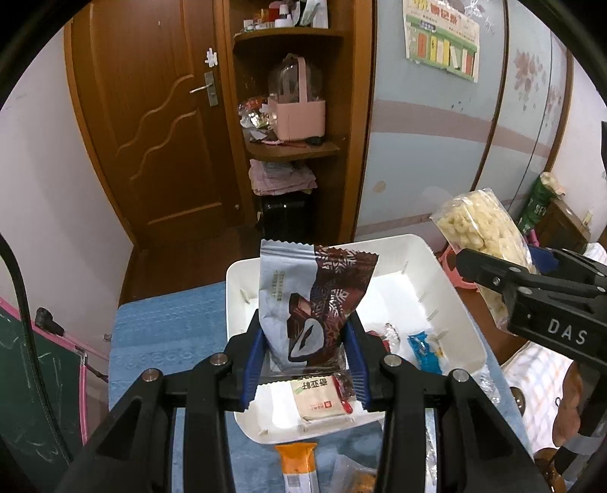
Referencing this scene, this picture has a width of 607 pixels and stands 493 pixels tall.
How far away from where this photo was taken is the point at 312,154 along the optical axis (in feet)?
2.363

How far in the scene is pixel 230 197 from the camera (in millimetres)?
1370

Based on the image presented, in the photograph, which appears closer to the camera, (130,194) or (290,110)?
(290,110)

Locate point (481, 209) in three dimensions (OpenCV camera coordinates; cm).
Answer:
(11.6, -3.1, 11.5)

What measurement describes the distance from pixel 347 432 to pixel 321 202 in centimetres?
92.2

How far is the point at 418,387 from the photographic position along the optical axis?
6.1 centimetres

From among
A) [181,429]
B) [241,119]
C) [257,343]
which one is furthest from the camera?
[241,119]

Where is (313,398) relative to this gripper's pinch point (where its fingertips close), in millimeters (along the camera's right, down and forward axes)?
(16, 149, 133)

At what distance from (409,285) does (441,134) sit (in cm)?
70.5

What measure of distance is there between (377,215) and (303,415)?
2.768 ft

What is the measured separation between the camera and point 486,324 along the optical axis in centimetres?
97.5

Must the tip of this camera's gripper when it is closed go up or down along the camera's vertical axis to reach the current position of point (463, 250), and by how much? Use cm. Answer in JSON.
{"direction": "up", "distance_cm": 3.9}

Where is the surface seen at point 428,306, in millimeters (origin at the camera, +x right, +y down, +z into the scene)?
(211, 83, 342)

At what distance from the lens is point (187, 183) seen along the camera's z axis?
3.951 feet

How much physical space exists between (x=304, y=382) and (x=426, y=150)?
34.90 inches

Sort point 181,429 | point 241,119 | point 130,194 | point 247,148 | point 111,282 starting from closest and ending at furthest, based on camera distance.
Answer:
point 181,429, point 247,148, point 241,119, point 111,282, point 130,194

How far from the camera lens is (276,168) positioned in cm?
103.7

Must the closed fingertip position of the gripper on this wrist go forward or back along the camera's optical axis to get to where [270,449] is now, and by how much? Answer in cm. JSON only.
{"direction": "forward", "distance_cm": 9.6}

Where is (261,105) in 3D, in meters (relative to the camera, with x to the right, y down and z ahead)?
(-0.182, -0.692, 0.887)

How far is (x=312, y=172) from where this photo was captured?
1044 millimetres

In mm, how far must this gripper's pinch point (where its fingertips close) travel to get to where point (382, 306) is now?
280

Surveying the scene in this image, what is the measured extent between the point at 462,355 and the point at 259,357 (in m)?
0.310

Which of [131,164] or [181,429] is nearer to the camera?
[181,429]

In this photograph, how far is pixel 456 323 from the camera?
273mm

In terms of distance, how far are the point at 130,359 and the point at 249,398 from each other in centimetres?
38.7

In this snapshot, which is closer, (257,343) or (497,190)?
(257,343)

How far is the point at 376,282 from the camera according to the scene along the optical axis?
402mm
